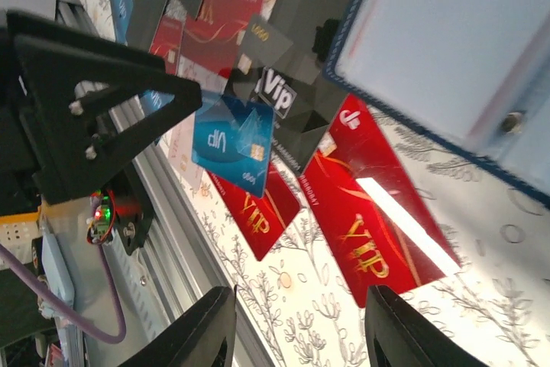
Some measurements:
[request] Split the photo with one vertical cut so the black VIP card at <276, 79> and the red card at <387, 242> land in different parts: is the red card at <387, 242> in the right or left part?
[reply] Right.
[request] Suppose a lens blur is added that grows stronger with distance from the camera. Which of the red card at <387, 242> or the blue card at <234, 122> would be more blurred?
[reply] The blue card.
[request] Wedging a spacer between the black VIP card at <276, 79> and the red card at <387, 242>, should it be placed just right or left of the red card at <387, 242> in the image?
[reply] Left.
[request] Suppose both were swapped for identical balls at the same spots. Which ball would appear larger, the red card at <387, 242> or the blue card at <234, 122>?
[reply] The red card.
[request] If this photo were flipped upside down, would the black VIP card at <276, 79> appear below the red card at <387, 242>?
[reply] Yes.
